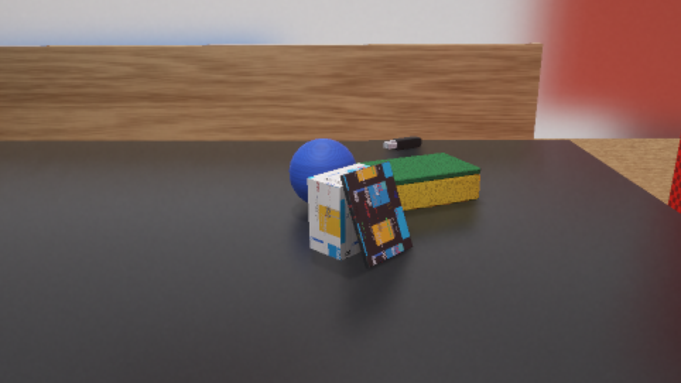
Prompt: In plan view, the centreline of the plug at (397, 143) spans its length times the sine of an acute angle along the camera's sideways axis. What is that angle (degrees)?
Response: 63

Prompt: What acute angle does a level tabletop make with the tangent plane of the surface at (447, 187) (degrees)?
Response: 88

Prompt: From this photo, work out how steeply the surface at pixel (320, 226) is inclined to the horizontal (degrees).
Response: 90

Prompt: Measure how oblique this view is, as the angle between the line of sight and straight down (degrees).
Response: 72

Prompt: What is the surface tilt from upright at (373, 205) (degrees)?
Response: 21

